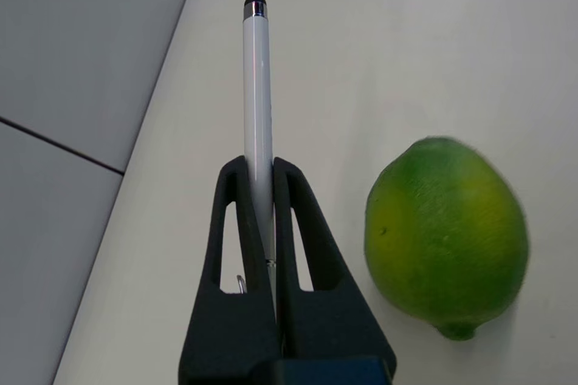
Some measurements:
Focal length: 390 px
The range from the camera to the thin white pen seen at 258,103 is 0.121 metres.
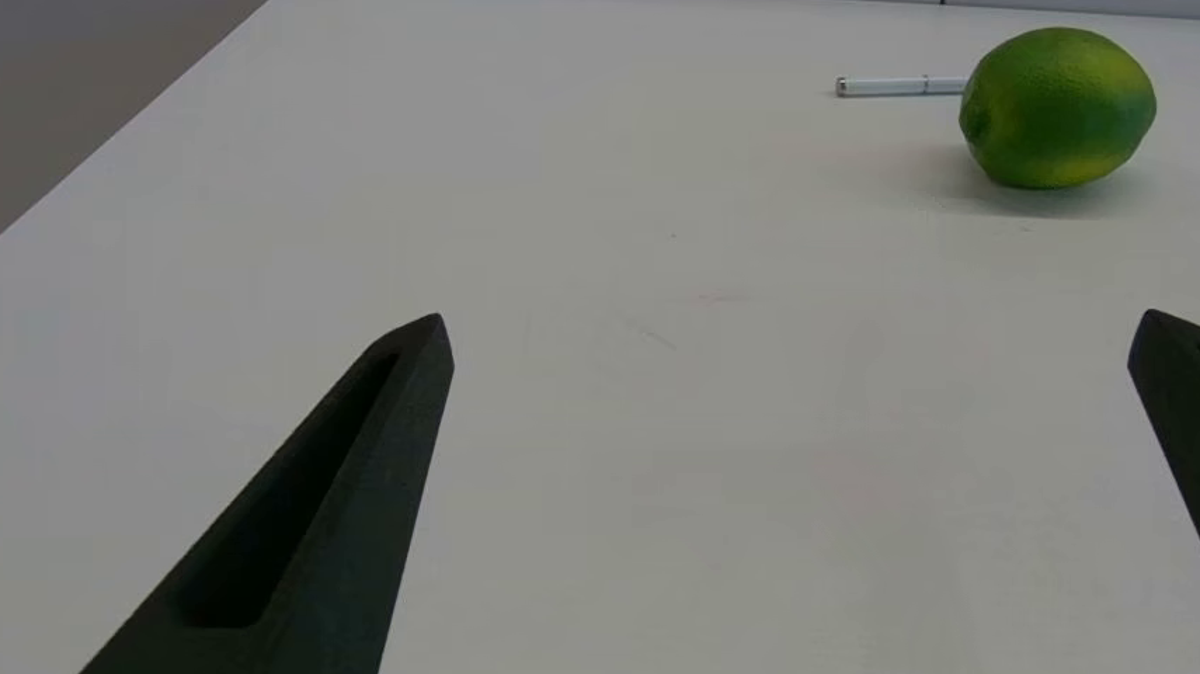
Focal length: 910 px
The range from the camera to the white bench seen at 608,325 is 0.320 metres.
